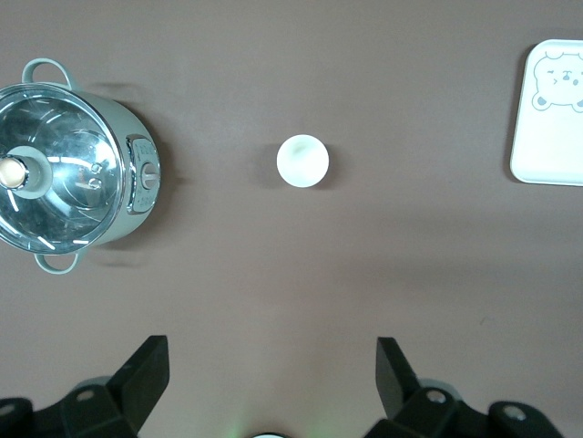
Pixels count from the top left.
The spot at (x=534, y=345) — depth?
632 millimetres
Where in the image do you see the tray, and how far from the camera (in millimeters)?
(x=551, y=114), 564 millimetres
How far does the camera sit from the spot at (x=483, y=95)?
571 millimetres
